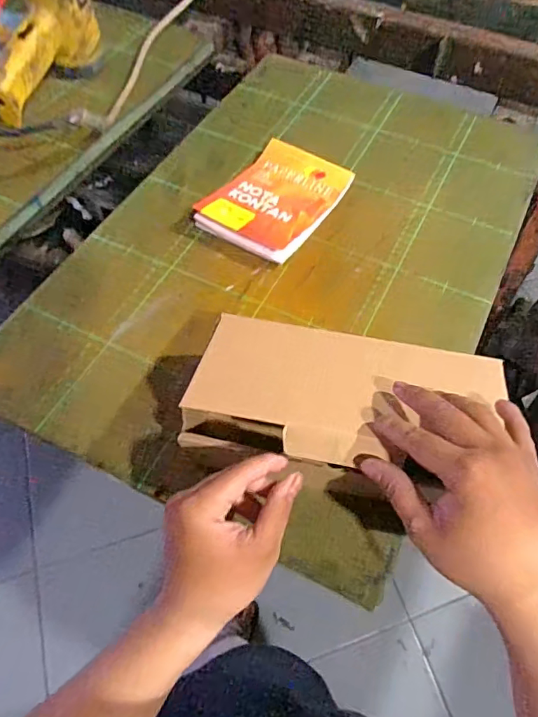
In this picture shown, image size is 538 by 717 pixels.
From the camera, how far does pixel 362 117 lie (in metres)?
0.665

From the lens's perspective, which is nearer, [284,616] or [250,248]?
[250,248]

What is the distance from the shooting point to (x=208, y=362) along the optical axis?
368 mm

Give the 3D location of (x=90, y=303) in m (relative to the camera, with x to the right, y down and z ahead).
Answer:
(-0.170, -0.052, 0.496)

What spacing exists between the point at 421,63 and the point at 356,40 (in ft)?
0.338

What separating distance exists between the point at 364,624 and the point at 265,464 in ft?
3.554

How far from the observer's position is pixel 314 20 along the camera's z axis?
2.540ft

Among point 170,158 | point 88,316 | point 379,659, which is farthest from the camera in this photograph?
point 379,659

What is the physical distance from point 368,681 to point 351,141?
3.814ft

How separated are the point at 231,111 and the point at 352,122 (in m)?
0.158

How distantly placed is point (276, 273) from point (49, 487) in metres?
1.145

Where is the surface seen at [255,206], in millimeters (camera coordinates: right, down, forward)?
(-14, -162, 546)

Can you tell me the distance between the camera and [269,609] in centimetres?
119.1

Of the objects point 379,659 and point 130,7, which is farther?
point 379,659

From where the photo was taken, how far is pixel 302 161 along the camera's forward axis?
0.590 metres

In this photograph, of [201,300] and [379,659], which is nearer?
[201,300]

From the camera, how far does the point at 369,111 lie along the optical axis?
0.672 meters

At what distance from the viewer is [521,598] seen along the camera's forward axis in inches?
9.70

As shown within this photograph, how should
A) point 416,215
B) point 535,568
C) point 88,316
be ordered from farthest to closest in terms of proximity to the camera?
point 416,215 → point 88,316 → point 535,568

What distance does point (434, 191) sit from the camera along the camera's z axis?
58.5 centimetres

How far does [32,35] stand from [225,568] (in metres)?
0.661

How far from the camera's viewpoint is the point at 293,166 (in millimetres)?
590

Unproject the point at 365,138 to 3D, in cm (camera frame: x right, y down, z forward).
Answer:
(12.4, -28.1, 64.5)
